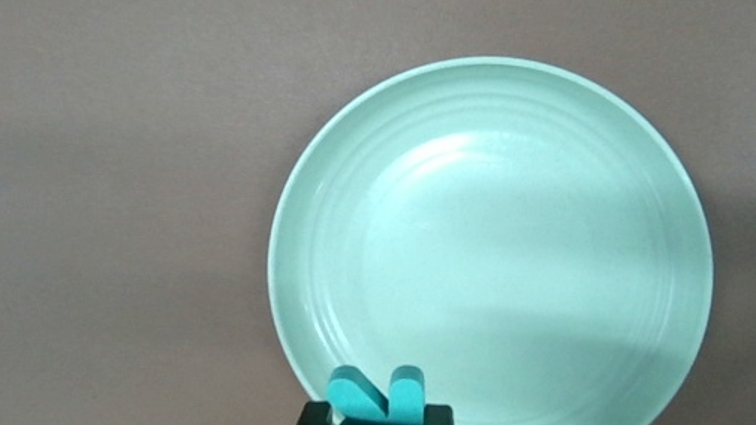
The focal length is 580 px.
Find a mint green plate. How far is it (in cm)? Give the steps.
Position in the image: (490, 228)
Edges: (293, 171), (698, 344)
Span in pixels = sqrt((698 - 293)^2 + (344 - 171)^2) = 440 px
True span: about 19.7 cm
Depth = focal length * true span / span in pixels = 580 * 19.7 / 440 = 26.0 cm
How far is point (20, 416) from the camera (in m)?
0.34
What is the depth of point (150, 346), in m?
0.32
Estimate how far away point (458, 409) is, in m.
0.29
